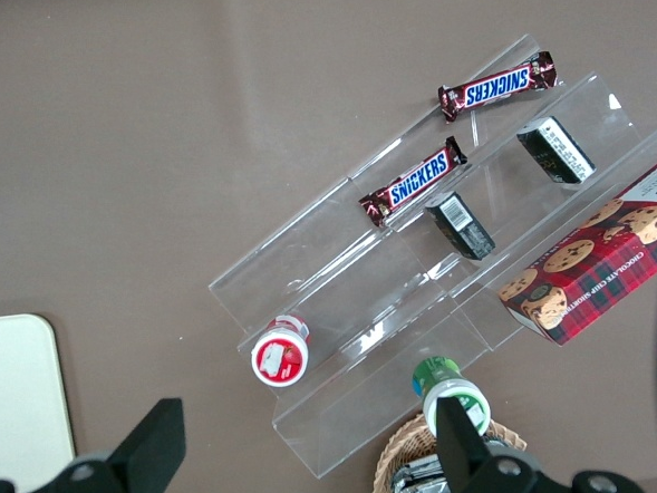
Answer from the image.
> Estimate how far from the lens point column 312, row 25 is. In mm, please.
Roughly 564 mm.
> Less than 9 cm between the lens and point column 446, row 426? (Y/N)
N.
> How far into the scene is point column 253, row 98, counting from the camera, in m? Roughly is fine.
Roughly 0.58 m.
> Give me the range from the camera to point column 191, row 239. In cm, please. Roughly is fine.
Roughly 59 cm.
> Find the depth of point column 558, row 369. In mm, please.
Roughly 598 mm.
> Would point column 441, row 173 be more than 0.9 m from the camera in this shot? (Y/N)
N.
